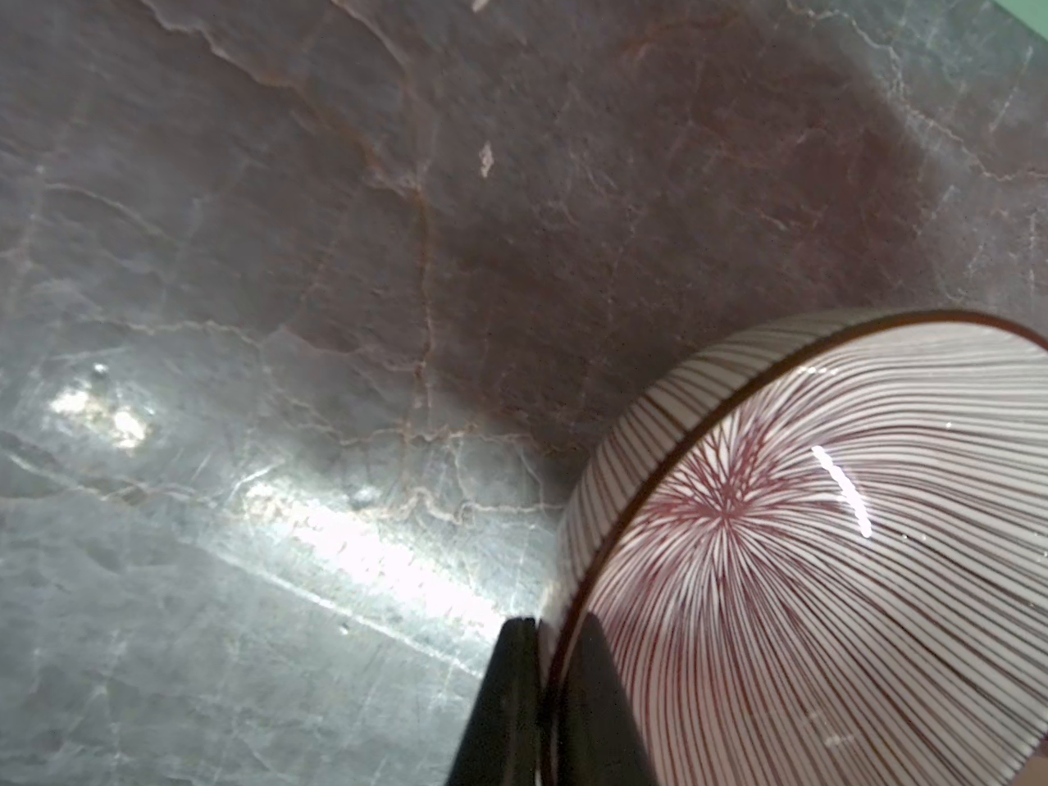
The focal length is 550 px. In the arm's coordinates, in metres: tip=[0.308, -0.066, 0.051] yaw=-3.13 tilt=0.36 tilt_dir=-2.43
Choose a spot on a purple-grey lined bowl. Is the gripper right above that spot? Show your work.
Purple-grey lined bowl: pixel (877, 565)
Spot straight below the gripper: (504, 512)
Gap right in the image: about 0.084 m
Gap up in the image: about -0.012 m
Image right, in the arm's axes = (cos(yaw), sin(yaw)) = (cos(-3.13), sin(-3.13)) = (-1.000, -0.012)
Image up, in the arm's axes = (-sin(yaw), cos(yaw)) = (0.012, -1.000)
Move = gap right * image right + gap up * image up = 0.084 * (-1.000, -0.012) + (-0.012) * (0.012, -1.000) = (-0.084, 0.011) m
New position = tip + move = (0.308, -0.066) + (-0.084, 0.011) = (0.224, -0.055) m
Distance to move = sqrt((-0.084)^2 + 0.011^2) = 0.085 m
Lined up (within 0.02 m)? 0.085 >= 0.02, so no
